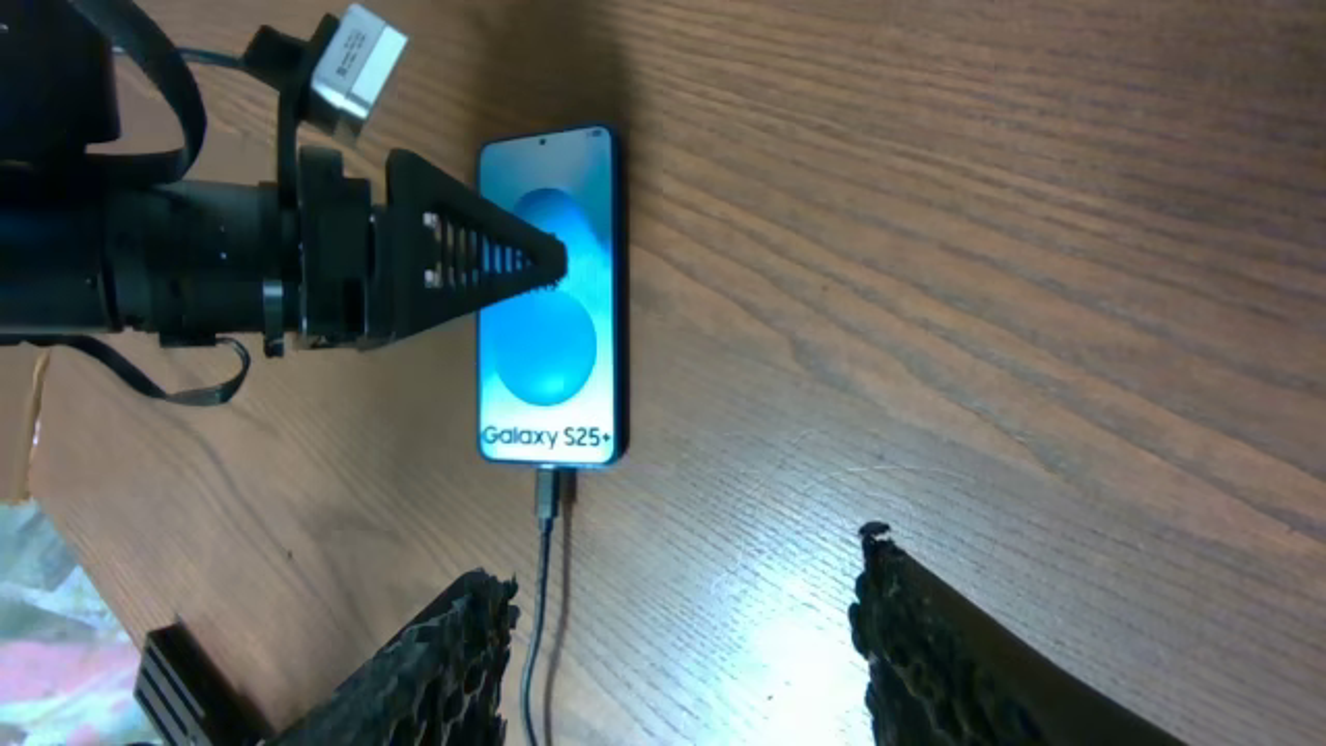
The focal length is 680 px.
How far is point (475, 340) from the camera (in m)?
0.362
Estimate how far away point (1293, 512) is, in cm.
18.7
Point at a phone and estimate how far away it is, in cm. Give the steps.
Location: (550, 173)
Opposite edges: (552, 133), (552, 465)
Size in the image = 465 - 133 = 332 px
Real size ≈ 15.7 cm
Depth = focal length · real size / size in the image = 680 · 15.7 / 332 = 32.2 cm
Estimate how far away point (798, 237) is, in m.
0.266
